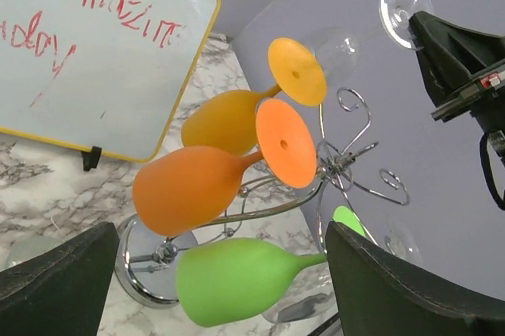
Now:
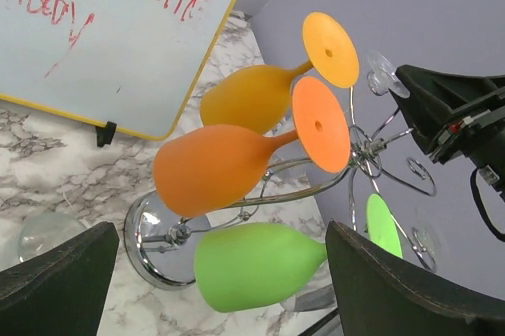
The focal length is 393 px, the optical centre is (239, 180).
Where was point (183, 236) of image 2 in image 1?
[170, 254]
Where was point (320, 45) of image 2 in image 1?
[286, 68]
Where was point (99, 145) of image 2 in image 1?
[85, 169]
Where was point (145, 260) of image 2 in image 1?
[134, 280]
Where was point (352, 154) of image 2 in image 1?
[321, 169]
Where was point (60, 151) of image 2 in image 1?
[47, 177]
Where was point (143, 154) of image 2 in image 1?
[129, 176]
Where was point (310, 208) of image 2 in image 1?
[298, 222]
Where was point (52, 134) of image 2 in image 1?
[39, 161]
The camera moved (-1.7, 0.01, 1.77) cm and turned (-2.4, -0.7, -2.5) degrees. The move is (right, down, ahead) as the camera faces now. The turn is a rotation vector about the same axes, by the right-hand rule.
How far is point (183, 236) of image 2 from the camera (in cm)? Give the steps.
Match in image 1: (170, 254)
Lens distortion: small
With the camera's turn undone = (170, 254) rotated by (2.4, 0.7, 2.5) degrees = (173, 234)
Disparity in x = 173 - 183 = -10 px
Pixels from centre = 173 - 239 = -66 px
Depth = (focal length * move right - pixels from centre * move ahead) / disparity = (393 * (-1.7) - (-66) * 1.77) / (-10) = (-668.1 - (-116.82)) / (-10) = -551.28 / (-10) = 55.1 cm
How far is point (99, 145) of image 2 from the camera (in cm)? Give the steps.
Match in image 1: (85, 169)
Lens distortion: small
With the camera's turn undone = (85, 169) rotated by (2.4, 0.7, 2.5) degrees = (91, 146)
Disparity in x = 91 - 99 = -8 px, too small to triangulate
Depth ~ 54.3 cm
